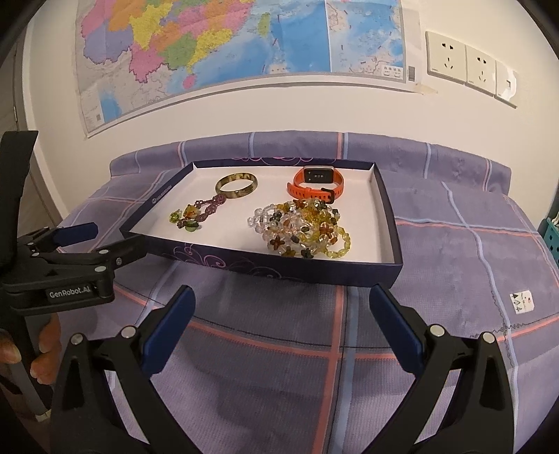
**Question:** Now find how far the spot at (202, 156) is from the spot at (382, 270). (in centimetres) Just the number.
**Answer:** 41.0

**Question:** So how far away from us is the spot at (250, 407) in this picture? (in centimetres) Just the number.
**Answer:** 9.9

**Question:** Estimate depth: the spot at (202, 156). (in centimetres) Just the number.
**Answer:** 42.1

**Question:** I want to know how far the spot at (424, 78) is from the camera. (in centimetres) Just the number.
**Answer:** 24.7

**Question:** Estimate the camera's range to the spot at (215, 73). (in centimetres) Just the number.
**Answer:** 32.5

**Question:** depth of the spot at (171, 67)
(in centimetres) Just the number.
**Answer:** 32.2

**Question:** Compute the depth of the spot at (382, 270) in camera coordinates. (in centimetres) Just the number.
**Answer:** 14.5

